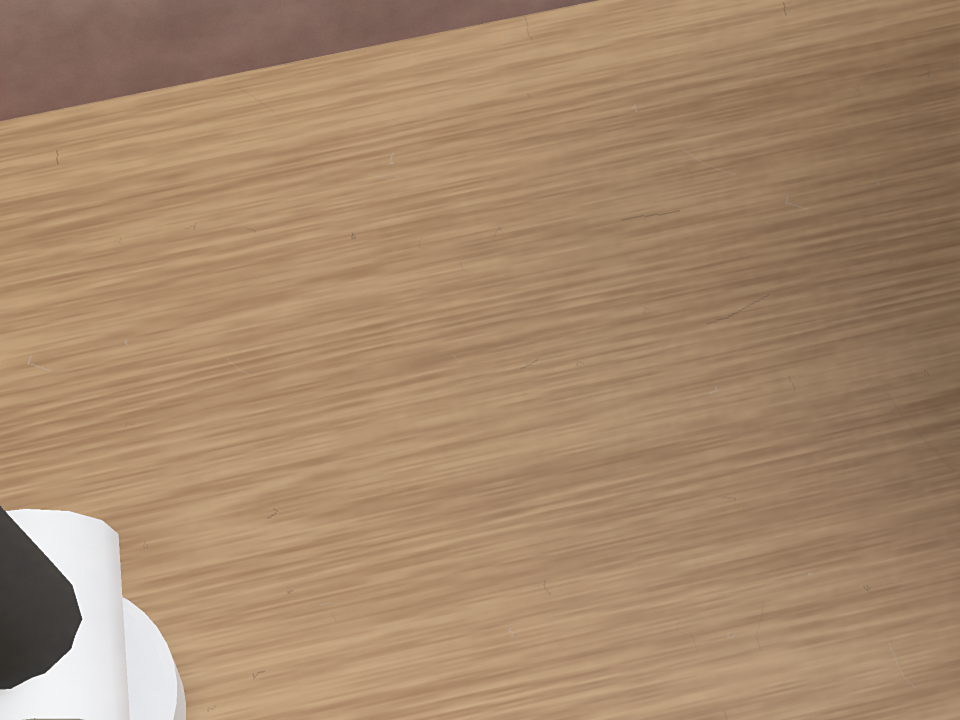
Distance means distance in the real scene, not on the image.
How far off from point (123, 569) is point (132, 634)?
0.052 metres

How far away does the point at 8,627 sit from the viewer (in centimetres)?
70.2

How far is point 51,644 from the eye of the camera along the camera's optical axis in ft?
2.405

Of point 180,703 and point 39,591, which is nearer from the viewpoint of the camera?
point 39,591

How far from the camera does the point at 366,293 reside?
929 millimetres

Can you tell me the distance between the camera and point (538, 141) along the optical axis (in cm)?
95.8

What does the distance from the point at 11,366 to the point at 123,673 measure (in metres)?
0.192

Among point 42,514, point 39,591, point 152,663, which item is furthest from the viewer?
point 152,663

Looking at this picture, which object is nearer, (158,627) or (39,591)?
(39,591)

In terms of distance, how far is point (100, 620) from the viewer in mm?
761

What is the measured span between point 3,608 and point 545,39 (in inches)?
15.37

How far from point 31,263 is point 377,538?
7.19 inches

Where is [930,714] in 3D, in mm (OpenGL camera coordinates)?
(164, -129, -856)

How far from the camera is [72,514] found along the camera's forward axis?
768mm

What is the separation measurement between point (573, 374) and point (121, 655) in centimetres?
23.0

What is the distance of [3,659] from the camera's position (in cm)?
71.6

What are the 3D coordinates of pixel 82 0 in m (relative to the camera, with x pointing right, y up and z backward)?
(-0.182, 0.165, -1.076)

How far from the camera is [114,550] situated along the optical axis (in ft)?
2.571

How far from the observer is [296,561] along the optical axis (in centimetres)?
88.2

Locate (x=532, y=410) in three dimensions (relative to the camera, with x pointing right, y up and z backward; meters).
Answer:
(0.020, -0.020, -0.908)

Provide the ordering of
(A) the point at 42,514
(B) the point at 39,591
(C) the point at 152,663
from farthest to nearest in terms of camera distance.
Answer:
(C) the point at 152,663
(A) the point at 42,514
(B) the point at 39,591

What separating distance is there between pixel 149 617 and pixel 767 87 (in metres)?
0.333
